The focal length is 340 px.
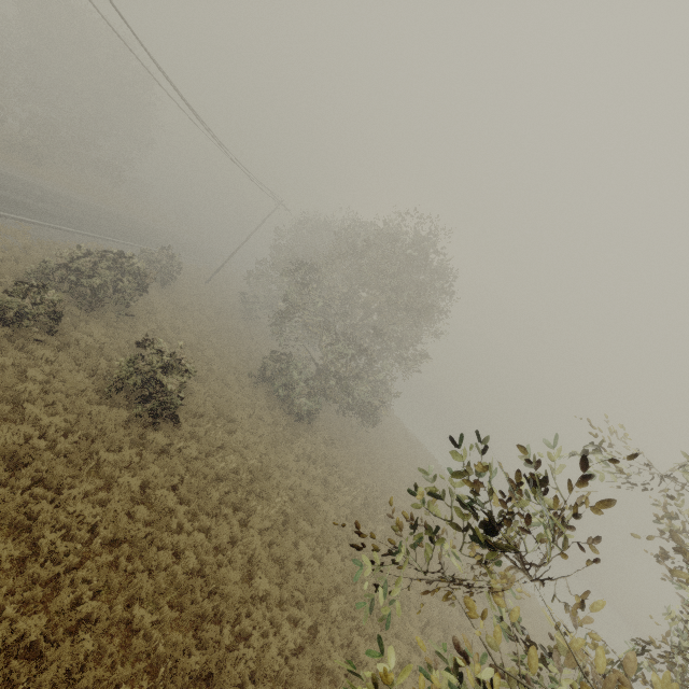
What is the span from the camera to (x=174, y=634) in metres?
7.57

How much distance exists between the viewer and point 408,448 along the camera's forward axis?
34125mm

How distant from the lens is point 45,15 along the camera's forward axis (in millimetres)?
31703

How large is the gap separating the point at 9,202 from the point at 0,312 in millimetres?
14685

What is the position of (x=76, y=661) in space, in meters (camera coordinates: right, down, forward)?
(-4.84, 5.74, 6.24)

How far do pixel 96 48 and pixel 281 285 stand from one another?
30186mm

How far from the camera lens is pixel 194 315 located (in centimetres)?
2570

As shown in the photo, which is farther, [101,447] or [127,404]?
[127,404]

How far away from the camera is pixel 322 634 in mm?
9578

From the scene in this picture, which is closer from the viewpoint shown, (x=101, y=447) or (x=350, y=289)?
(x=101, y=447)

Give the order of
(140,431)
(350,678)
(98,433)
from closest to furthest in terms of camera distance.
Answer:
(350,678) < (98,433) < (140,431)

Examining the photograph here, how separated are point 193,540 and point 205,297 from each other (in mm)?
25902

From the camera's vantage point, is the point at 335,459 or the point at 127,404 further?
the point at 335,459

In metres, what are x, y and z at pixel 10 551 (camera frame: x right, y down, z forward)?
(-6.38, 3.95, 6.57)

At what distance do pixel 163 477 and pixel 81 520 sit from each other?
2211mm

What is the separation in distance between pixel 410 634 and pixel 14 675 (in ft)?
37.6

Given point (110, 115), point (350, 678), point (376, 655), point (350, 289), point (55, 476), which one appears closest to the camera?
point (376, 655)

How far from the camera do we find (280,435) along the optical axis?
60.0 ft

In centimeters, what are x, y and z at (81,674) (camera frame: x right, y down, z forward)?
(-478, 599, 625)

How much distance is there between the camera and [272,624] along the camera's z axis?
9.48 meters

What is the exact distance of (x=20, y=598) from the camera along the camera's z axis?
21.1ft
